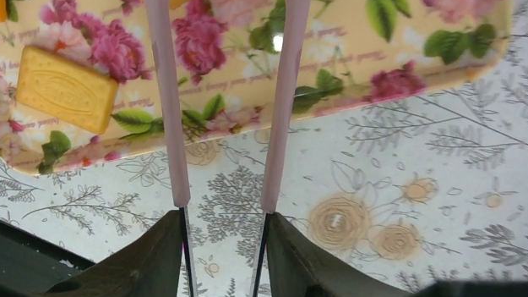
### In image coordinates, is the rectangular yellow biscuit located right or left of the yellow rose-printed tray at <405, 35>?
Left.

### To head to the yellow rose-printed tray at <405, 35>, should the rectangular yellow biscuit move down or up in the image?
Up.

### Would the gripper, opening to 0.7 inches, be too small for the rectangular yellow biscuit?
Yes.

